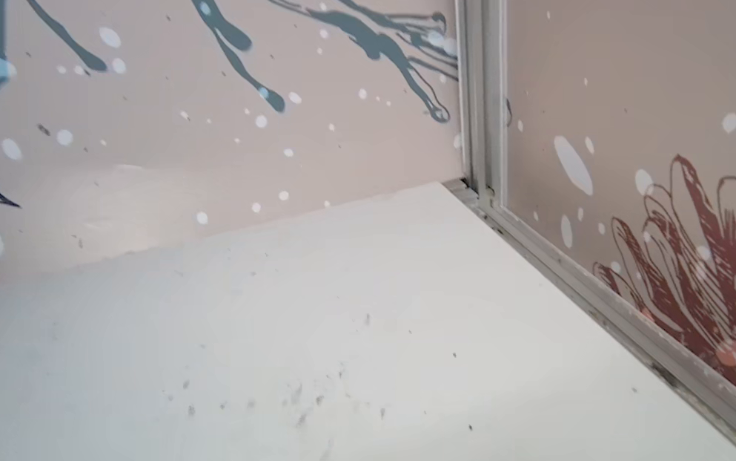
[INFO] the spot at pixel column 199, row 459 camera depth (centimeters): 27.2
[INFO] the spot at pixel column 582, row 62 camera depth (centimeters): 40.0
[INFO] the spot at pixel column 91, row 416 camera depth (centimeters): 31.6
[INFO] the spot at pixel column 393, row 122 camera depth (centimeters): 57.5
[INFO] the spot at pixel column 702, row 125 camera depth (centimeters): 29.5
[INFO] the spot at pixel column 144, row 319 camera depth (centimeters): 39.8
